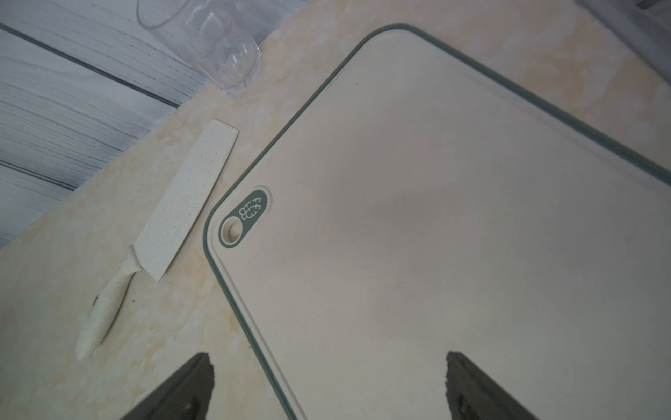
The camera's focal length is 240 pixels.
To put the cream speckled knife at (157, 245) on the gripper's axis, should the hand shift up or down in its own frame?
down

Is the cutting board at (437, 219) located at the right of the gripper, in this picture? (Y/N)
Y

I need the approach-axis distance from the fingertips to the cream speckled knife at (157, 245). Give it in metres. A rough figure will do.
0.17 metres

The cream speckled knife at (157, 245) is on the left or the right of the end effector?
left

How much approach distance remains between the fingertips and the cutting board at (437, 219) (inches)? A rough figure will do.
4 inches

